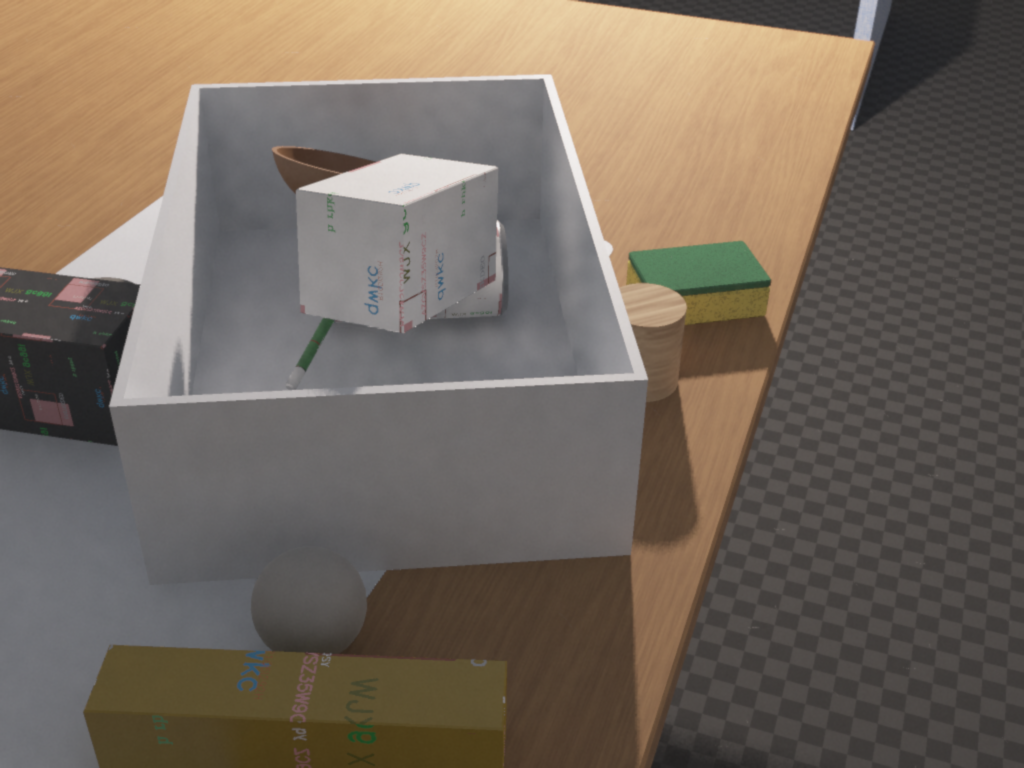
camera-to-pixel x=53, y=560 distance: 679 mm.
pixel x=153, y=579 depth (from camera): 663 mm.
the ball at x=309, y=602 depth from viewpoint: 590 mm.
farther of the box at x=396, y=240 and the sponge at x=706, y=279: The sponge.
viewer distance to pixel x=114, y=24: 1316 mm.
